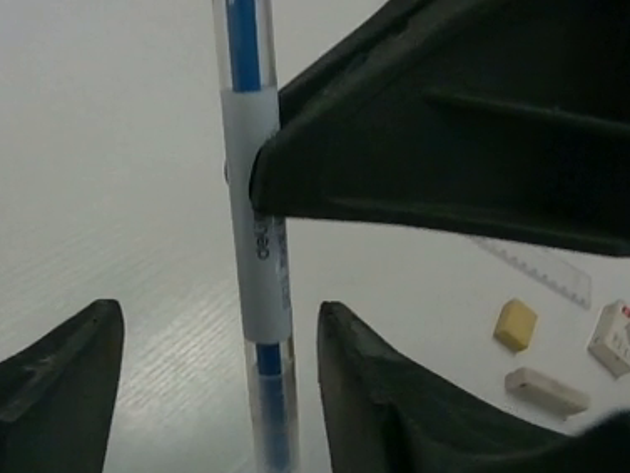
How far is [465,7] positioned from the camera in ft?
0.375

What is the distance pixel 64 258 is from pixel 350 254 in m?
0.190

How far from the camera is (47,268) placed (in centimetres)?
33.8

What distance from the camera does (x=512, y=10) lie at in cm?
11.8

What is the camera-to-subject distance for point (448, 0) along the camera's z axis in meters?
0.119

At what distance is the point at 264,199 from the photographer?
111 mm

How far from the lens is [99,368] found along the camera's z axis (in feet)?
0.400

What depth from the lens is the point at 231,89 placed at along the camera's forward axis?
4.26 inches

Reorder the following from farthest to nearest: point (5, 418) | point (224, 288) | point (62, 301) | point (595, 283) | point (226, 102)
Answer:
point (595, 283), point (224, 288), point (62, 301), point (226, 102), point (5, 418)

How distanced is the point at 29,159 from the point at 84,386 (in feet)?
0.952

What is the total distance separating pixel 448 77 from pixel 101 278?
277 mm

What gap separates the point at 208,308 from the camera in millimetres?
375

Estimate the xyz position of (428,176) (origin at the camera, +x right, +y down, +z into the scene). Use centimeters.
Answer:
(2.1, -1.1, 12.4)

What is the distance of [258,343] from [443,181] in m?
0.046

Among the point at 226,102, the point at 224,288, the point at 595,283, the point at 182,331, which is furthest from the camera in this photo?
the point at 595,283

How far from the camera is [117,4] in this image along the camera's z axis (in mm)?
455

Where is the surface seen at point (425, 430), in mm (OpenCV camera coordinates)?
(12, 22, 76)

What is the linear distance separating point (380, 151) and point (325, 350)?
0.132ft

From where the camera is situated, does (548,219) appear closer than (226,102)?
No

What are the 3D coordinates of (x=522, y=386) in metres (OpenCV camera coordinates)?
(0.138, 0.101, 0.455)

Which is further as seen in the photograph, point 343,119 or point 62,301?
point 62,301

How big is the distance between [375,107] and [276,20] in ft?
1.454

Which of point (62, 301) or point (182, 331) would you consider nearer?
point (62, 301)
